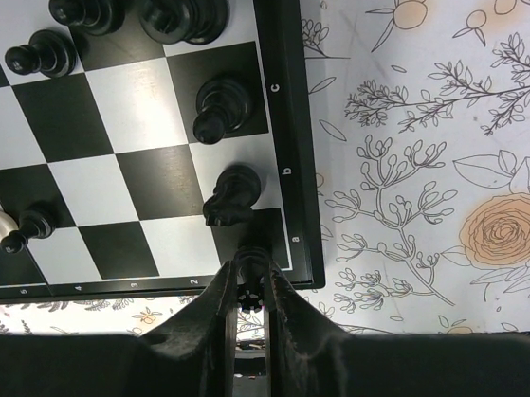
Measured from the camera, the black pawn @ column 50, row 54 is 123 mm away.
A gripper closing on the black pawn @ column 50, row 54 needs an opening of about 23 mm.
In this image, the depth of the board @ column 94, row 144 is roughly 148 mm.
